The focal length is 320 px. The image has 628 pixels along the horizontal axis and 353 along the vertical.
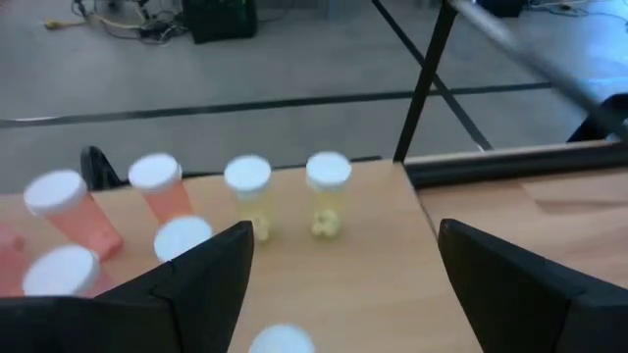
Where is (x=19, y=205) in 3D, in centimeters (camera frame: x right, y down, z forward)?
(-22.4, 1.9, 23.6)

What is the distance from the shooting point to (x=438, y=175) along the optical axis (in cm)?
31.4

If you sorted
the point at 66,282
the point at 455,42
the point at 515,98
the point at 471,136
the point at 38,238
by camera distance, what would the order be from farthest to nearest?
the point at 455,42
the point at 515,98
the point at 471,136
the point at 38,238
the point at 66,282

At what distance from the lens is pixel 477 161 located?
32.6cm

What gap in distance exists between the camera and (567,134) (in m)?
1.784

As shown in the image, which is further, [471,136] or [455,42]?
[455,42]

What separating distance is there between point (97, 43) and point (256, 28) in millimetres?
1264

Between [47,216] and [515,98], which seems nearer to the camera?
[47,216]

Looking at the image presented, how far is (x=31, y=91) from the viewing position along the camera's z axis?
80.33 inches

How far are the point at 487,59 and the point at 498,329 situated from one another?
2.793 metres

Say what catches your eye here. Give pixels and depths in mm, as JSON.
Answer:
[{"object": "light-wood board", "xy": [382, 256], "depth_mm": 218}]

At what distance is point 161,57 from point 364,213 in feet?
8.559

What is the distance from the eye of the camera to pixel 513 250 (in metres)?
0.080

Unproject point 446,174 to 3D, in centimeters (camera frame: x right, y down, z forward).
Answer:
(12.9, -0.6, 31.5)

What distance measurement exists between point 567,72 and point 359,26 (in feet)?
5.243

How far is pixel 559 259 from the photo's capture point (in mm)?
271

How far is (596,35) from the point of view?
8.732 ft

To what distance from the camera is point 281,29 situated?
2678 mm
